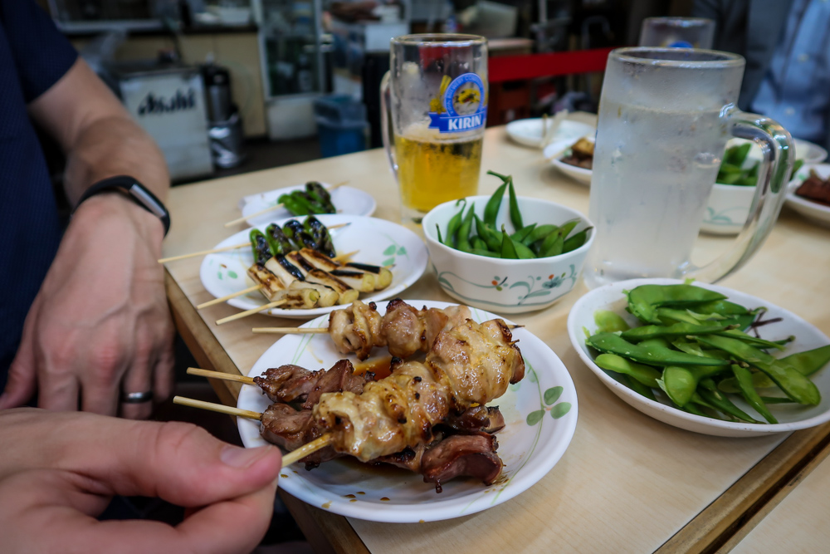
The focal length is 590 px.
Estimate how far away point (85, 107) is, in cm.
57.3
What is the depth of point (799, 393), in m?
0.295
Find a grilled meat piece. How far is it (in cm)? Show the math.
Location: (423, 391)
Edge pixels: (332, 443), (515, 345)
Size in pixels = √((515 - 332)² + (443 - 345)²) = 208 px
Physical size ≈ 10.0 cm
Distance from the camera = focal length × physical size / size in pixels = 590 × 10.0 / 208 = 28.4 cm
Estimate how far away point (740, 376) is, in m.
0.305
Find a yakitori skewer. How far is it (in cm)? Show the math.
Location: (233, 248)
Edge pixels: (157, 260), (349, 223)
Size in pixels = √((349 - 157)² + (260 - 223)²) = 196 px
Physical size ≈ 14.7 cm
Distance from the camera = focal length × physical size / size in pixels = 590 × 14.7 / 196 = 44.2 cm
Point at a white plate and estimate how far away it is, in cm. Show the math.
Location: (411, 487)
Edge pixels: (249, 447), (575, 427)
Size in pixels = √((575 - 249)² + (447 - 427)²) = 327 px
Physical size ≈ 15.3 cm
Distance from the camera = focal length × physical size / size in pixels = 590 × 15.3 / 327 = 27.6 cm
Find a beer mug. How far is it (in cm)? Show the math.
Location: (674, 164)
Edge pixels: (652, 277), (694, 51)
Size in pixels = √((694 - 652)² + (277 - 51)²) = 230 px
Physical size ≈ 15.0 cm
Distance from the camera = focal length × physical size / size in pixels = 590 × 15.0 / 230 = 38.5 cm
